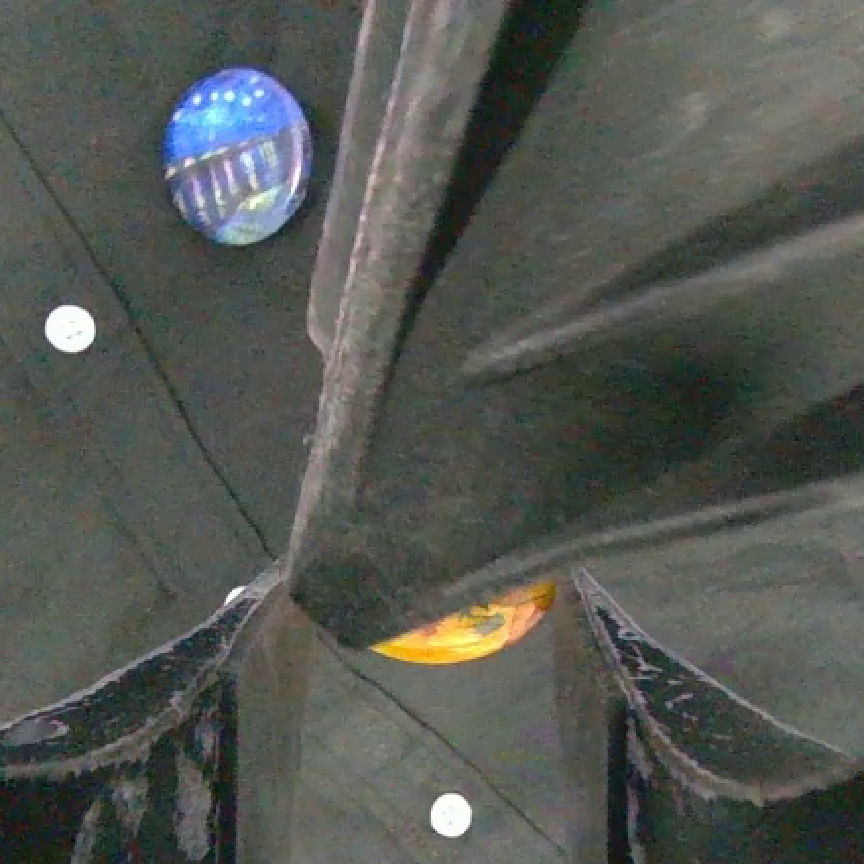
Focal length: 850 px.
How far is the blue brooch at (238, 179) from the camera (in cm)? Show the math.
Actual size ≈ 4.4 cm
Opposite edges: (238, 67), (238, 245)
Apparent size = 245 - 67 = 178 px
Depth = focal length · actual size / apparent size = 850 · 4.4 / 178 = 21.0 cm
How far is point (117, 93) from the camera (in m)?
0.223
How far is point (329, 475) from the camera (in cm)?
7.8
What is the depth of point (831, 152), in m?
0.061
